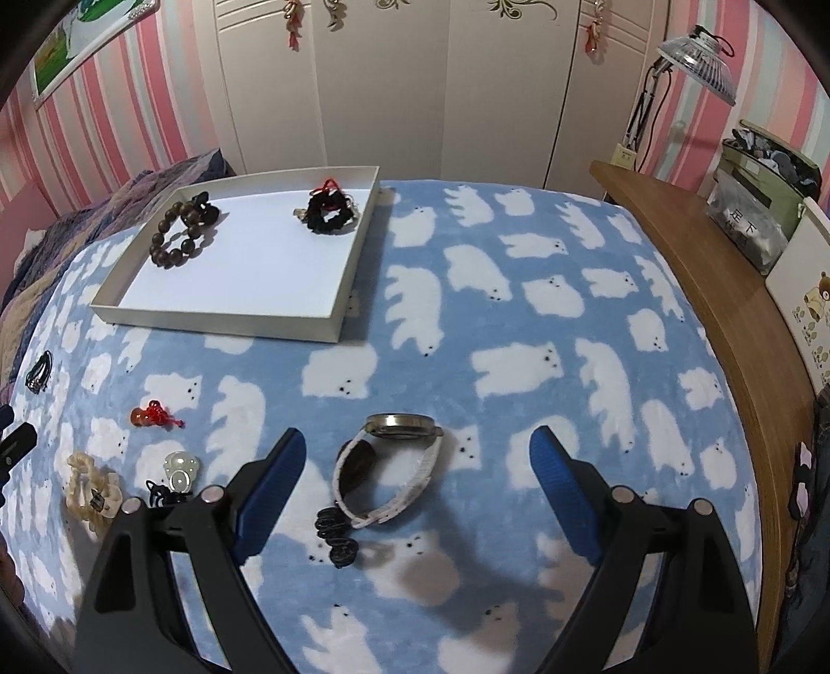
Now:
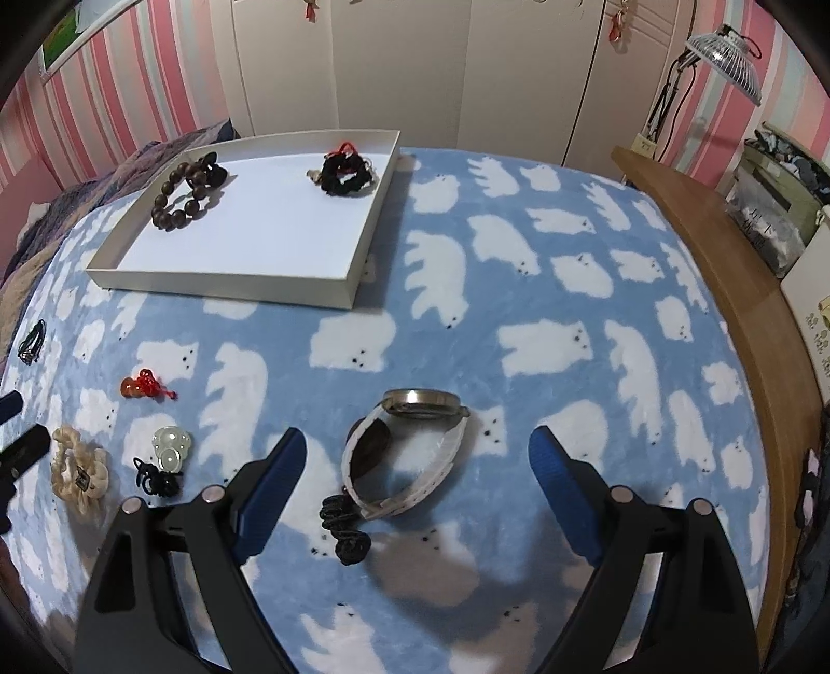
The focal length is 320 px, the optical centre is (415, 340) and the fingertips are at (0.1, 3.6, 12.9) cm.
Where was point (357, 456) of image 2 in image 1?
[346, 474]
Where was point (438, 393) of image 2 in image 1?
[414, 417]
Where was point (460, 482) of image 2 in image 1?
[438, 494]
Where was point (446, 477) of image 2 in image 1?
[425, 490]
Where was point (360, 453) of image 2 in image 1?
[349, 471]
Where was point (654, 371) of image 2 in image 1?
[626, 383]
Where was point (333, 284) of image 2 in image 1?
[320, 320]
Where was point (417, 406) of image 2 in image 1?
[395, 428]
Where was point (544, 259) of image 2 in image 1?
[516, 284]
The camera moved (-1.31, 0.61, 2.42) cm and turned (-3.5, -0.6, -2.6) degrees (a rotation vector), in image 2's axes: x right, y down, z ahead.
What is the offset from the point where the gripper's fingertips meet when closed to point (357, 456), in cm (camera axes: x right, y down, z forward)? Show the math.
Match in image 1: (346, 474)
Lens distortion: too large to triangulate
Depth by eye ≈ 17.2 cm
Right of the camera ≈ -3.3 cm
Down from the camera ≈ 6.6 cm
Offset = (right, down, depth) - fingertips = (-3.3, 6.6, 17.2) - (0.1, 3.6, 12.9) = (-3.4, 3.0, 4.3) cm
Would the fingertips close on that exact spot? no
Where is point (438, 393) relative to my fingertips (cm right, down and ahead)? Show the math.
Match in image 1: (414, 417)
Lens distortion: small
With the camera's turn undone = (414, 417) rotated by (3.5, 0.6, 2.6) degrees = (414, 397)
Disparity in x = 414 - 438 = -24 px
Pixels from centre = 414 - 415 = -1 px
Depth = (focal length × move right - pixels from centre × move ahead) / disparity = (320 × (-1.31) - (-1) × 2.42) / (-24) = (-419.2 - (-2.42)) / (-24) = -416.78 / (-24) = 17.4 cm
Right of the camera = (x - centre x) × depth / focal length = (438 - 415) × 17.4 / 320 = 1.3 cm
Down from the camera = (y - centre y) × depth / focal length = (393 - 340) × 17.4 / 320 = 2.9 cm
Offset = (right, down, depth) - fingertips = (1.3, 2.9, 17.4) - (0.1, 3.6, 12.9) = (1.2, -0.7, 4.5) cm
Would the fingertips close on that exact spot? no
